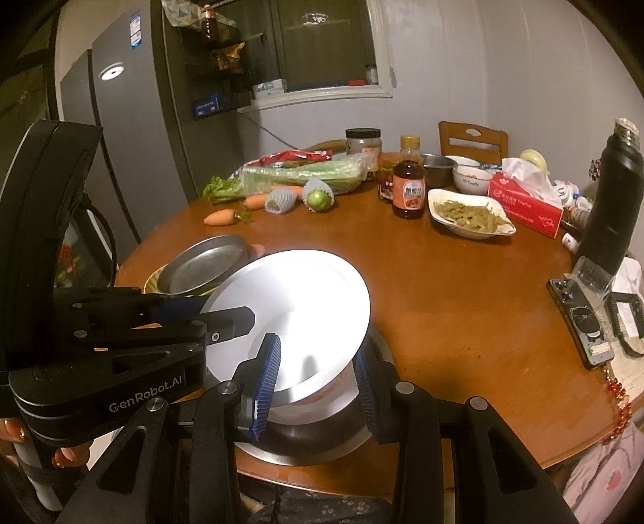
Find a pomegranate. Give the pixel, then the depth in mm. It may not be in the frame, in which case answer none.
none
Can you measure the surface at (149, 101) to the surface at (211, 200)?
Just about 642 millimeters.
